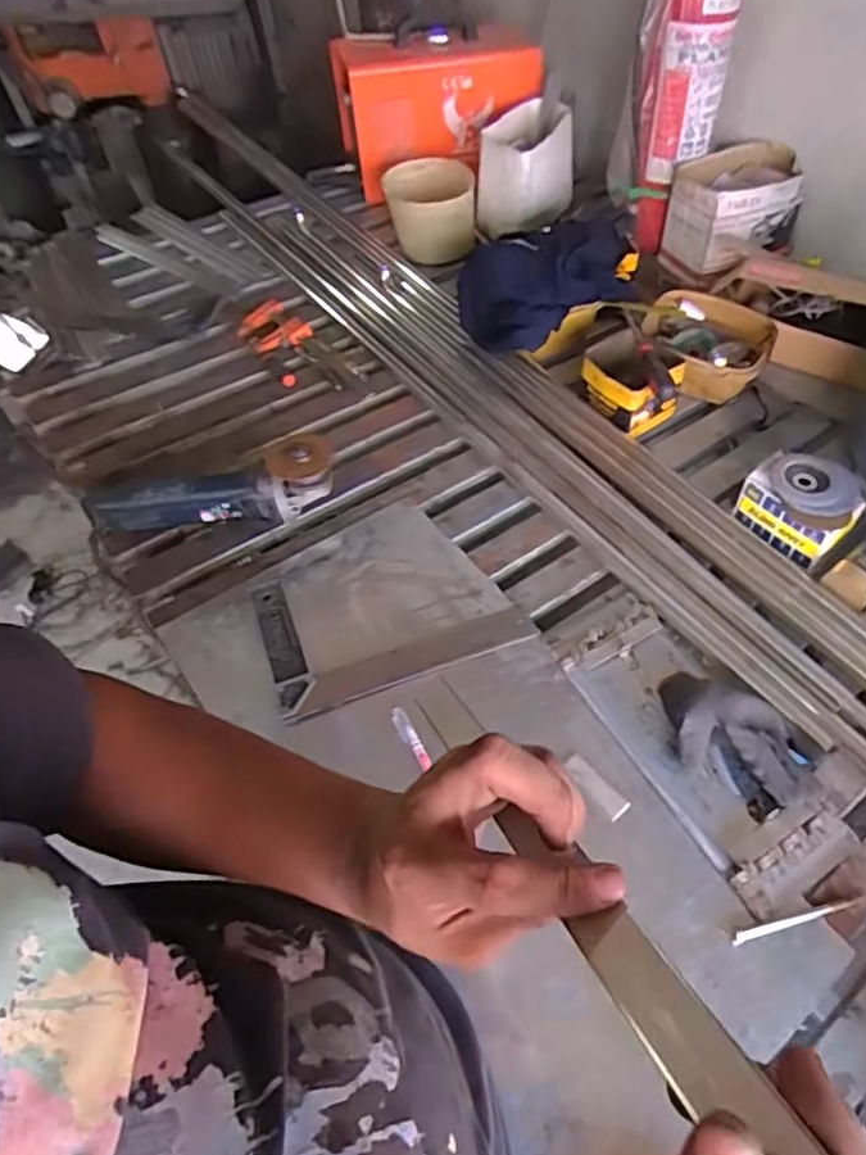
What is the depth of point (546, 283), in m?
1.045
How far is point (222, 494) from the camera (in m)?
0.859
